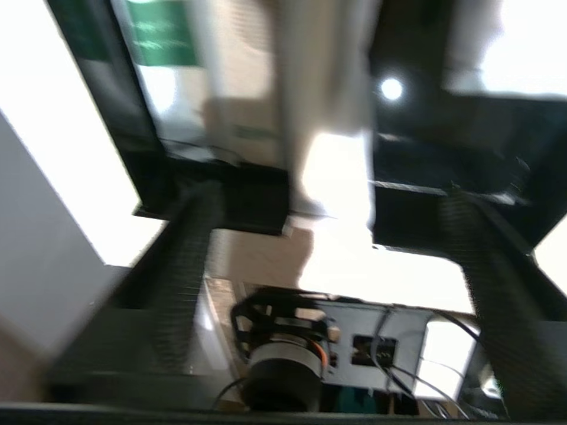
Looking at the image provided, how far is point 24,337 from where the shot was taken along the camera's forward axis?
1.211 m

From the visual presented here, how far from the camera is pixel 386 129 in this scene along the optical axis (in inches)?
7.43

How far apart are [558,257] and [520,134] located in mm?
126

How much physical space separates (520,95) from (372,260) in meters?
0.158

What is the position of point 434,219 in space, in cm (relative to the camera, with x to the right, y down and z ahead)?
(8.0, 0.4, 20.0)

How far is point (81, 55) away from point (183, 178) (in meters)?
0.080

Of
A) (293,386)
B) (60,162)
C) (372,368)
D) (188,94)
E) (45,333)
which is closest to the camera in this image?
(188,94)

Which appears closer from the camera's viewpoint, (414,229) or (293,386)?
(414,229)

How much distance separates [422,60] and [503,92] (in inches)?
1.52

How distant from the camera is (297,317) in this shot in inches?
17.47

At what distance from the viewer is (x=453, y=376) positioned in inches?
17.43

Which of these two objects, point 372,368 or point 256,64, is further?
point 372,368

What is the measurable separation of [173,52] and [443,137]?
0.427 ft

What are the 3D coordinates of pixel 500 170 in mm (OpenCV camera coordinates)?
(112, -22, 194)

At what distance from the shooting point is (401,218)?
0.201m

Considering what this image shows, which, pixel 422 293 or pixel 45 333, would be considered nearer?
pixel 422 293

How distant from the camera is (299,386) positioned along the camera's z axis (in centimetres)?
39.5

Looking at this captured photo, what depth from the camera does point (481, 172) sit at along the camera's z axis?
0.196 metres

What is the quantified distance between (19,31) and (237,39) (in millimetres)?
123

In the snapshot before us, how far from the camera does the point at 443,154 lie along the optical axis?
0.193 meters

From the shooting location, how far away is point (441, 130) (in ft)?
0.601

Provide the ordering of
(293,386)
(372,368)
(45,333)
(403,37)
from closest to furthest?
1. (403,37)
2. (293,386)
3. (372,368)
4. (45,333)

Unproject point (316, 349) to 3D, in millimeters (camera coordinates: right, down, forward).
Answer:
(38, 156, 435)
